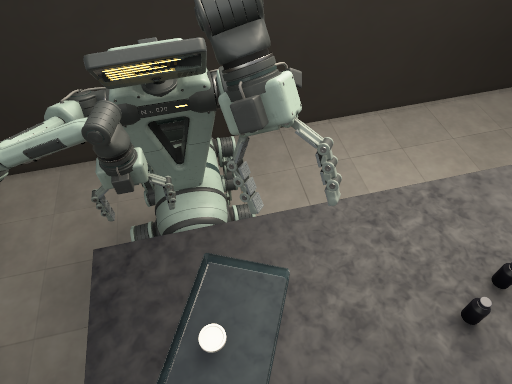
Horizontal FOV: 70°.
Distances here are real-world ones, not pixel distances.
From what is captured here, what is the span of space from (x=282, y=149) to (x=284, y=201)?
0.419 m

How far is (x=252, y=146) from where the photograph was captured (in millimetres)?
2354

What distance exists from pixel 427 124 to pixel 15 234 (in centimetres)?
256.2

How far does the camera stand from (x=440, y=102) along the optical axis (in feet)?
8.456

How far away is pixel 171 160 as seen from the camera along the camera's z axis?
1.190 meters

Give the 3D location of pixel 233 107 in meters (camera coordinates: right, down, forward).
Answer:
(-0.025, -0.094, 0.407)

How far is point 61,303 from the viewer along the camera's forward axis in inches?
67.58

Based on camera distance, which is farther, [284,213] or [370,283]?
[284,213]

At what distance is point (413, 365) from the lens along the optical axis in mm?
787

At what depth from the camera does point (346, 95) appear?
2.376 m

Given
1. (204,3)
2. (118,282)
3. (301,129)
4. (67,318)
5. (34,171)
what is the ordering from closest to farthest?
(204,3) → (301,129) → (118,282) → (67,318) → (34,171)

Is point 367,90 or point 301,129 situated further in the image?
point 367,90

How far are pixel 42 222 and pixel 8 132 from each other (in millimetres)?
536

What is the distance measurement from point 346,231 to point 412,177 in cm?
132.8

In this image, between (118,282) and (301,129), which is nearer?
(301,129)

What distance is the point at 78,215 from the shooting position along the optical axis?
2.044m

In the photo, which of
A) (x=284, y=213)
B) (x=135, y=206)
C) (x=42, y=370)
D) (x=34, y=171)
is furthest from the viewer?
(x=34, y=171)

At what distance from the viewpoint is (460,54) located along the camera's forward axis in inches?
91.81

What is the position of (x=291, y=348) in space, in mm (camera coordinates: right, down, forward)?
(79, 348, 817)

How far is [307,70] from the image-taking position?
216.8 cm

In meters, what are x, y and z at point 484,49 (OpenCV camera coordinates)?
(1.458, -0.909, 2.345)

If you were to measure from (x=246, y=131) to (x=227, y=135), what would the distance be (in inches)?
79.59

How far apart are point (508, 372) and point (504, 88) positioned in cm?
253.2
